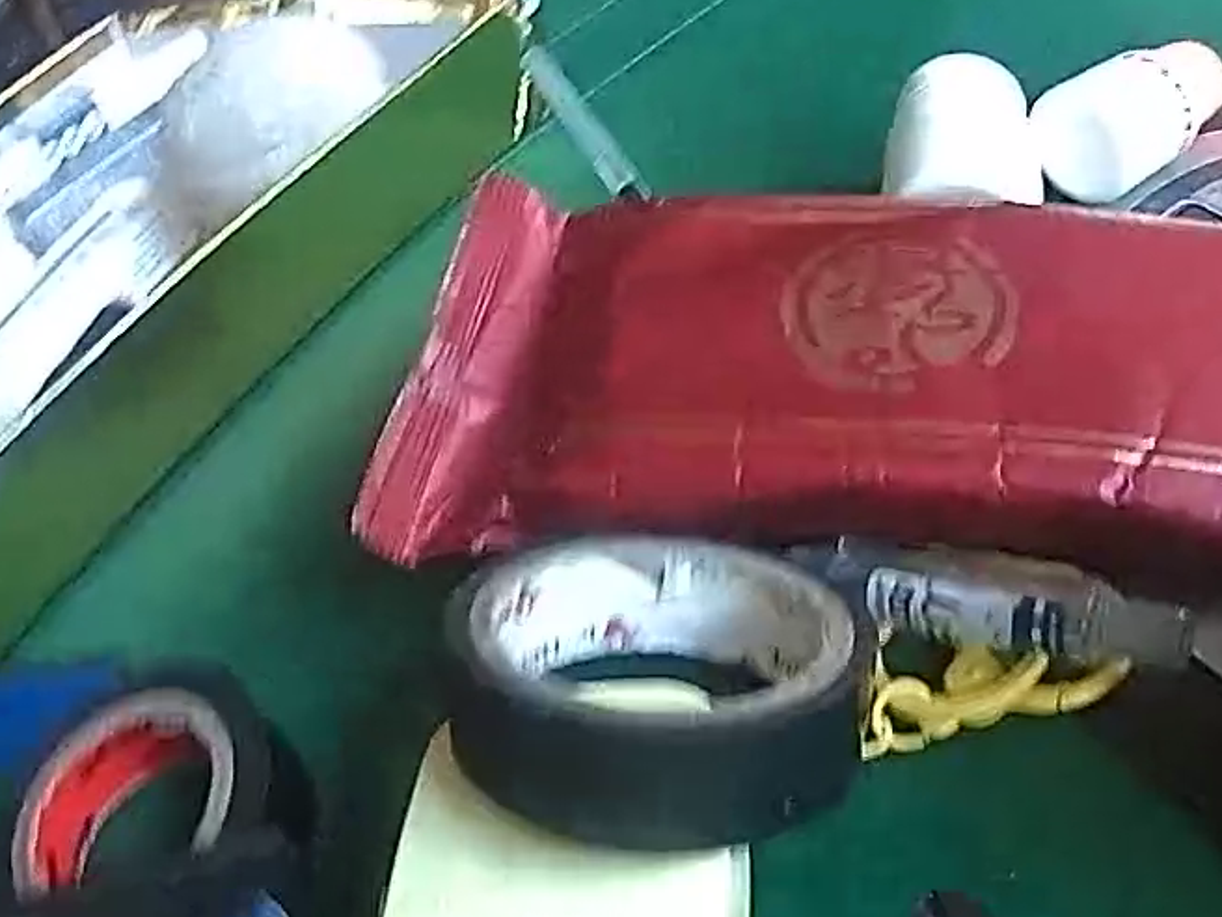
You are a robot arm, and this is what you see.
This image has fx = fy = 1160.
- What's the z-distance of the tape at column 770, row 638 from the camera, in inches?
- 6.2 inches
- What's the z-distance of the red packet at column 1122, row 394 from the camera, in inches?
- 6.2 inches
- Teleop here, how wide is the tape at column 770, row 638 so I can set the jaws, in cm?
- 5.3 centimeters
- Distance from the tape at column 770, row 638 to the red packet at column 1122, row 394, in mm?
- 66 millimeters
